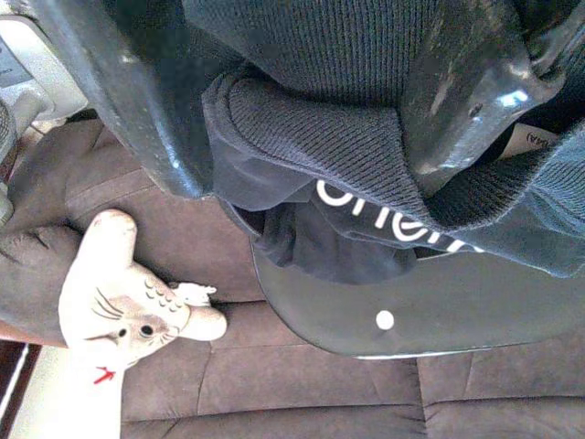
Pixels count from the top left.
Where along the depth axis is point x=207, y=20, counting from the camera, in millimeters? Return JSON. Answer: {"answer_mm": 90}
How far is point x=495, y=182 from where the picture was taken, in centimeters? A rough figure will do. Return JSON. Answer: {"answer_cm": 8}
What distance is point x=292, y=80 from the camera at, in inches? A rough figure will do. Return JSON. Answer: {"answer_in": 4}
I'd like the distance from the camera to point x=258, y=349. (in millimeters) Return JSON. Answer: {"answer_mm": 971}
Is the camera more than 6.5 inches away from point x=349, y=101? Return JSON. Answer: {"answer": false}
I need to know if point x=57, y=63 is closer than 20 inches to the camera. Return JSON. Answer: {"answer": false}
